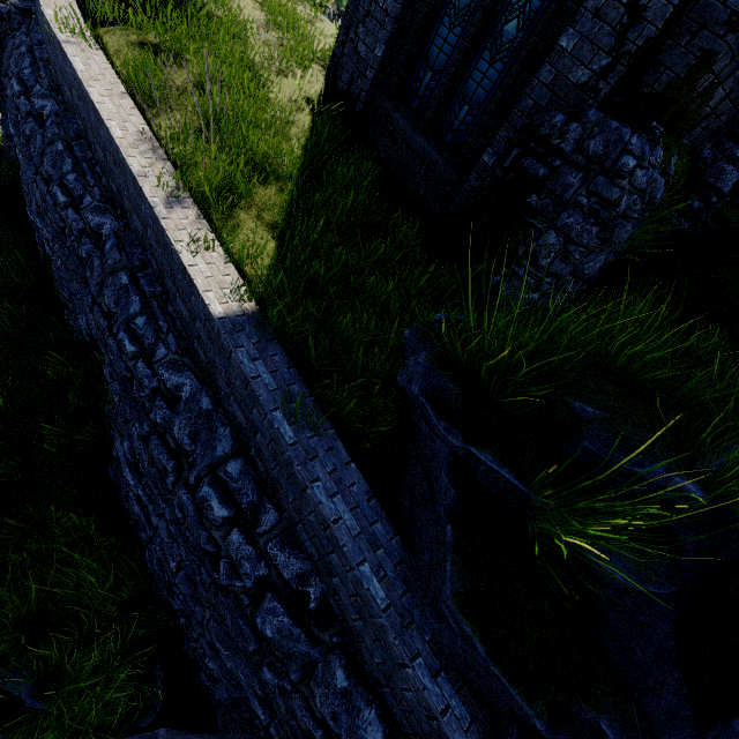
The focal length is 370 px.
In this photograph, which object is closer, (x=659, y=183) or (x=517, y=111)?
(x=659, y=183)

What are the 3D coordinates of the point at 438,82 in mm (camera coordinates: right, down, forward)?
(1153, -4817, 6203)

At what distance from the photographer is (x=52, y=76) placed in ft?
20.6

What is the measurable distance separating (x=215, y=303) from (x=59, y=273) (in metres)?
4.62

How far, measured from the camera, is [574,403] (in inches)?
102

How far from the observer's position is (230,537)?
378 centimetres

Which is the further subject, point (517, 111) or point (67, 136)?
point (67, 136)

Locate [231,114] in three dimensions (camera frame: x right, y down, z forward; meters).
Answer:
(-2.15, -3.96, 5.75)

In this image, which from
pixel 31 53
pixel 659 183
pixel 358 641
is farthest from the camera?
pixel 31 53

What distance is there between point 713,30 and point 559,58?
1483 millimetres

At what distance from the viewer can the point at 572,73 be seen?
4590 mm

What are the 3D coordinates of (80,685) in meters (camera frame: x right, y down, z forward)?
(-3.21, 3.51, 4.11)

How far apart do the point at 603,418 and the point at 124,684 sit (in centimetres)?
616

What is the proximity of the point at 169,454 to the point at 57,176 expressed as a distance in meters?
4.63

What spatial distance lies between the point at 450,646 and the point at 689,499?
189cm

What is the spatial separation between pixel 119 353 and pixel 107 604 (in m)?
3.32

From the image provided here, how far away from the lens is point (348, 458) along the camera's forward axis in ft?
11.3

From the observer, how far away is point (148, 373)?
446 centimetres

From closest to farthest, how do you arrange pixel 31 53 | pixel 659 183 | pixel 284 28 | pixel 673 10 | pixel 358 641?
pixel 358 641 < pixel 673 10 < pixel 659 183 < pixel 31 53 < pixel 284 28

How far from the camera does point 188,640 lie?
4984 millimetres

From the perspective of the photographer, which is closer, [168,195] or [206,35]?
[168,195]

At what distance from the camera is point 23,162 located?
7031mm

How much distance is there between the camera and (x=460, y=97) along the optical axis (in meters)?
6.00
